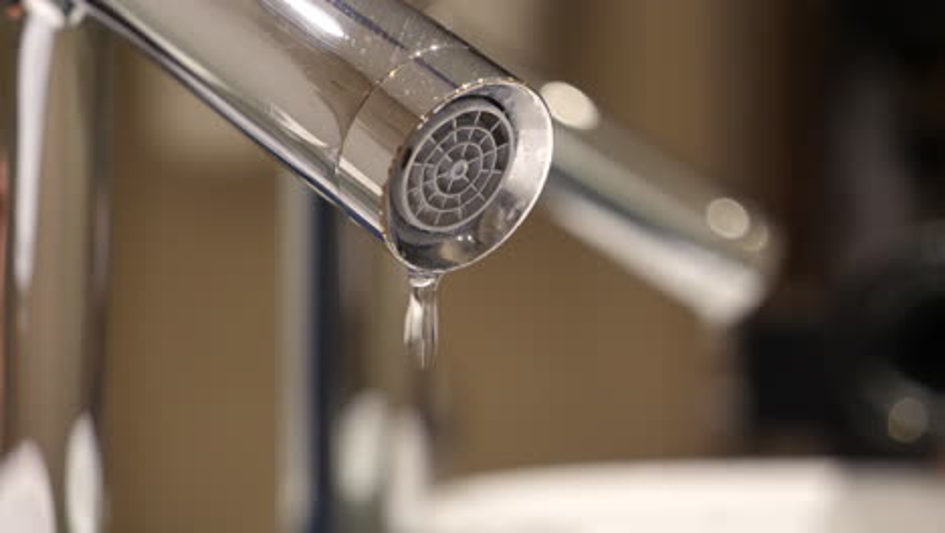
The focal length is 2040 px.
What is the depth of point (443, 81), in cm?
26.7
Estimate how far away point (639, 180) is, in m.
0.394
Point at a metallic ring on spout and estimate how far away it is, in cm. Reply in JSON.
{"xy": [406, 138], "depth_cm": 26.8}
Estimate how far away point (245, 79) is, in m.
0.278
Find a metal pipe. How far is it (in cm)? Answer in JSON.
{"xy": [657, 215], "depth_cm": 39.8}
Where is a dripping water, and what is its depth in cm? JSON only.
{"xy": [423, 317], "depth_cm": 30.6}
